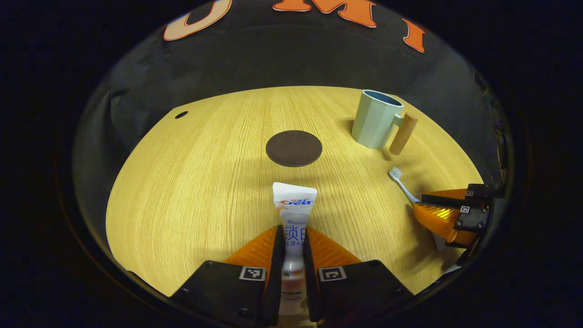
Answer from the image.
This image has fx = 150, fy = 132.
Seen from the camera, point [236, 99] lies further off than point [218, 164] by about 7.5 inches.
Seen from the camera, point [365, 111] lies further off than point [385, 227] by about 2.0 inches.
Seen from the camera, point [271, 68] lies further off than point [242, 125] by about 4.4 inches.
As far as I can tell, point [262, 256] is 3.2 inches from the camera.
